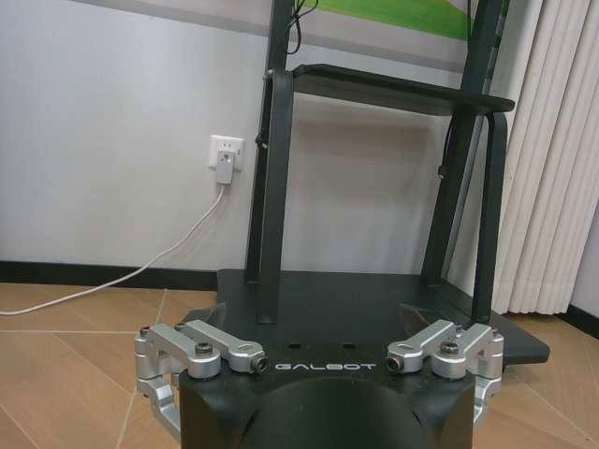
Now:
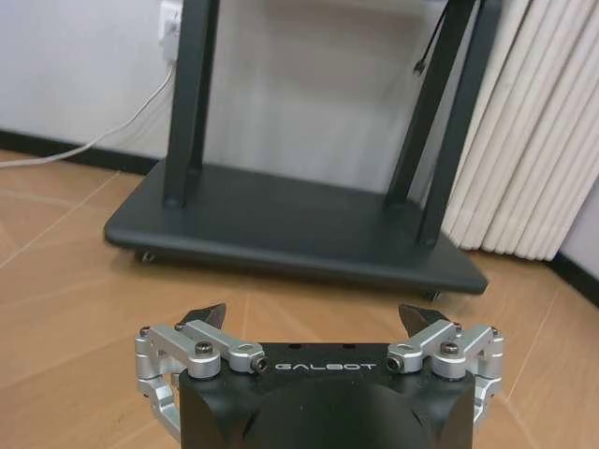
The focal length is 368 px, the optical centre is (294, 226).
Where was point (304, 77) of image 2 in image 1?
[337, 184]
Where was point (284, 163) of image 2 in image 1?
[325, 259]
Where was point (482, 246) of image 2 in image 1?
[509, 309]
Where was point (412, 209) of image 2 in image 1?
[449, 287]
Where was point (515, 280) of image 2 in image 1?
[547, 338]
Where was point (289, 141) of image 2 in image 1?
[328, 240]
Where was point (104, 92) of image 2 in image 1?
[158, 217]
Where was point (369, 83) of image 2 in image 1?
[391, 183]
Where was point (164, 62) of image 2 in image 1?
[215, 184]
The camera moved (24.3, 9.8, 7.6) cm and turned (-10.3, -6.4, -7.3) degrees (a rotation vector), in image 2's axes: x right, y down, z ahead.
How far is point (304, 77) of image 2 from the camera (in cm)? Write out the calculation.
Same point in image 1: (337, 184)
Lens distortion: small
Without the rotation = (337, 184) rotated by (10.3, 6.4, 7.3) degrees = (392, 122)
Shift in x = 392 − 304 = 88 px
Pixels from centre = 392 − 294 = 98 px
Depth = (focal length × move right − pixels from centre × move ahead) ÷ shift = (368 × 24.3 − 98 × 7.6) ÷ 88 = (8942.4 − 744.8) ÷ 88 = 8197.6 ÷ 88 = 93.2 cm
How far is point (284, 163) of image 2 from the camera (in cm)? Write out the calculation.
Same point in image 1: (325, 259)
Lens distortion: small
Without the rotation = (325, 259) rotated by (10.3, 6.4, 7.3) degrees = (367, 199)
Shift in x = 367 − 284 = 83 px
Pixels from centre = 367 − 294 = 73 px
Depth = (focal length × move right − pixels from centre × move ahead) ÷ shift = (368 × 24.3 − 73 × 7.6) ÷ 83 = (8942.4 − 554.8) ÷ 83 = 8387.6 ÷ 83 = 101.1 cm
